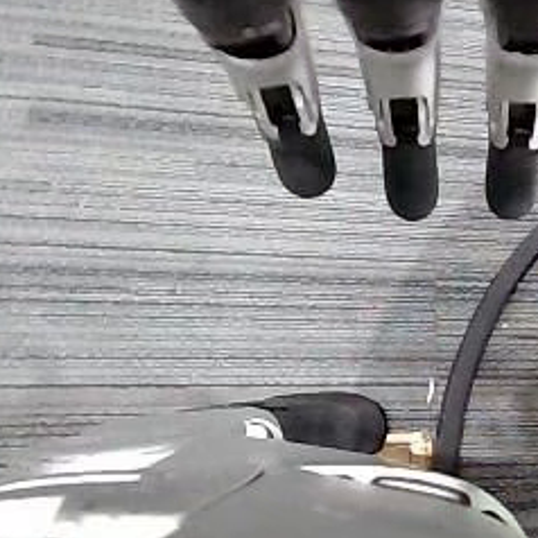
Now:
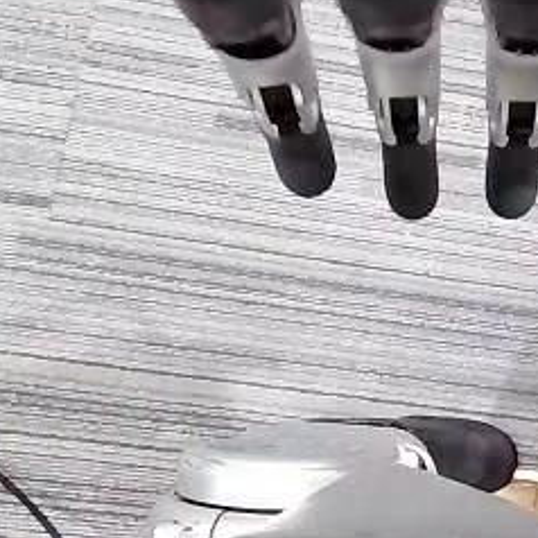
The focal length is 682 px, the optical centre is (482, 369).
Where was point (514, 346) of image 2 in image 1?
[372, 316]
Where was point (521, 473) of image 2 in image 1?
[393, 437]
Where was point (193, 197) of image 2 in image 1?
[12, 199]
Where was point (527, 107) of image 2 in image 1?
on the gripper
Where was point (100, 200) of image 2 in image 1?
out of view
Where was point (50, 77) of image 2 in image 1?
out of view
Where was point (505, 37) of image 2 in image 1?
on the gripper
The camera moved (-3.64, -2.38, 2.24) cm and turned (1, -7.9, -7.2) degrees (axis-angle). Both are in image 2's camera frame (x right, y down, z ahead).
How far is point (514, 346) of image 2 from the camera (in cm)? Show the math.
Match in image 1: (372, 316)
Lens distortion: small
Corrected for the turn = (372, 316) rotated by (-1, 7.9, 7.2) degrees = (473, 321)
Disparity in x = 473 - 514 = -41 px
Pixels from centre = 473 - 482 = -9 px
Depth = (focal length * move right - pixels from centre * move ahead) / disparity = (682 * (-3.64) - (-9) * 2.24) / (-41) = (-2482.48 - (-20.16)) / (-41) = -2462.32 / (-41) = 60.1 cm
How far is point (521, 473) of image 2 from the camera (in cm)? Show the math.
Match in image 1: (393, 437)
Lens distortion: small
Corrected for the turn = (393, 437) rotated by (-1, 7.9, 7.2) degrees = (479, 443)
Disparity in x = 479 - 521 = -42 px
Pixels from centre = 479 - 482 = -3 px
Depth = (focal length * move right - pixels from centre * move ahead) / disparity = (682 * (-3.64) - (-3) * 2.24) / (-42) = (-2482.48 - (-6.72)) / (-42) = -2475.76 / (-42) = 58.9 cm
